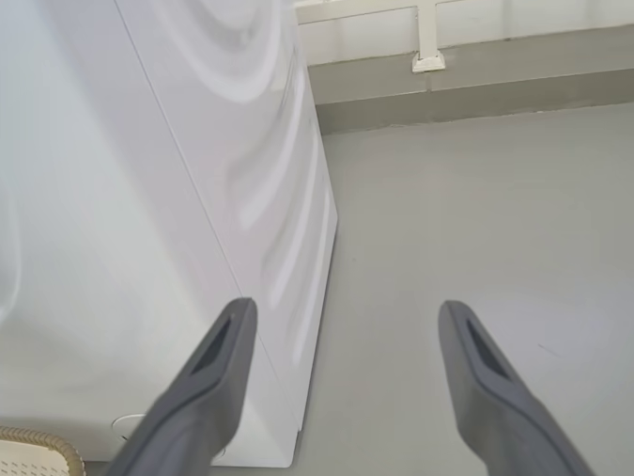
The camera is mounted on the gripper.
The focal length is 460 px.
relative depth the surface at <317, 336> wrt the surface at <36, 8>:
393mm
distance camera to the surface at <460, 35>:
1096mm
more remote of the surface at <91, 379> and the surface at <296, 427>:
the surface at <296, 427>
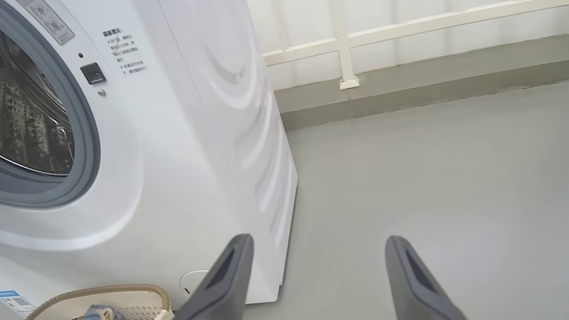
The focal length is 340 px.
relative depth the surface at <405, 46> wrt the surface at <178, 176>:
825mm
distance camera to the surface at <314, 214>:
786mm
more remote of the surface at <320, 265> and the surface at <274, 107>:
the surface at <274, 107>
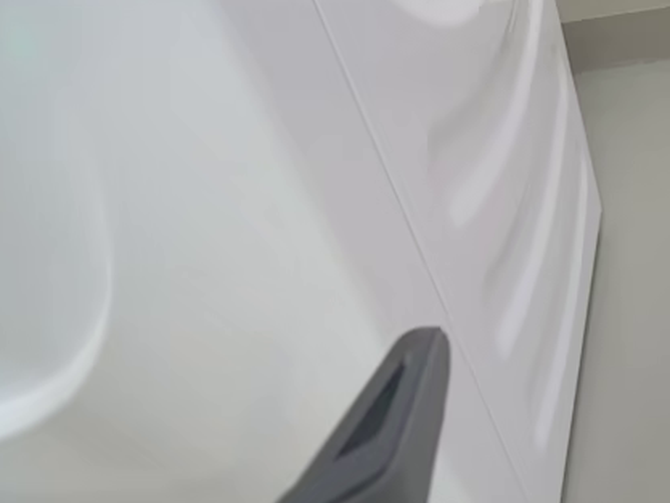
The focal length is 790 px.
distance camera to the surface at <122, 426>:
419mm
more remote of the surface at <254, 402> and the surface at <37, 63>:
the surface at <254, 402>
